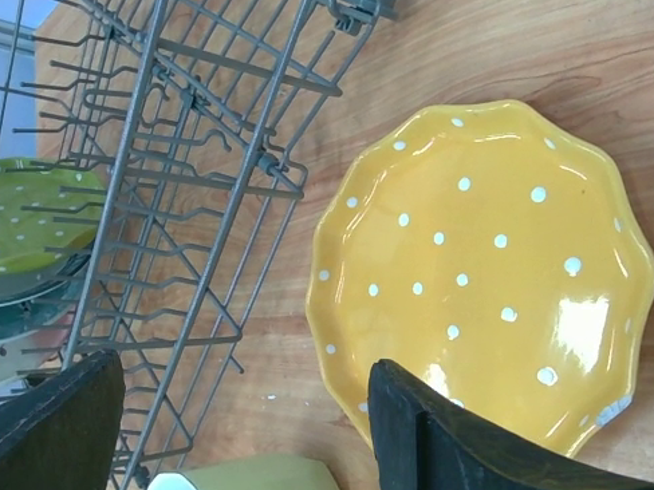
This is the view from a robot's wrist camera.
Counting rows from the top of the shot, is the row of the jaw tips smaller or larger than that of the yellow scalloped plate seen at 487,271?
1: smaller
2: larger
2
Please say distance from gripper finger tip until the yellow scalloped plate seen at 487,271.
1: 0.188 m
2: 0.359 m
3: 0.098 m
1
